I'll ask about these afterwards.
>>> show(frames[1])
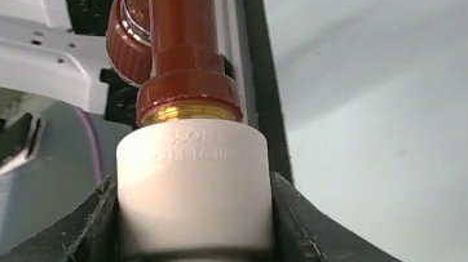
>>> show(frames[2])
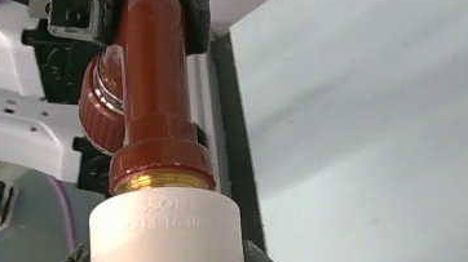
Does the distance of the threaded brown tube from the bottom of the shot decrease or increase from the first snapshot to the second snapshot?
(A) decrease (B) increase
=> A
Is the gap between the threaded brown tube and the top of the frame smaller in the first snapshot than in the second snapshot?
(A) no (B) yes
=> B
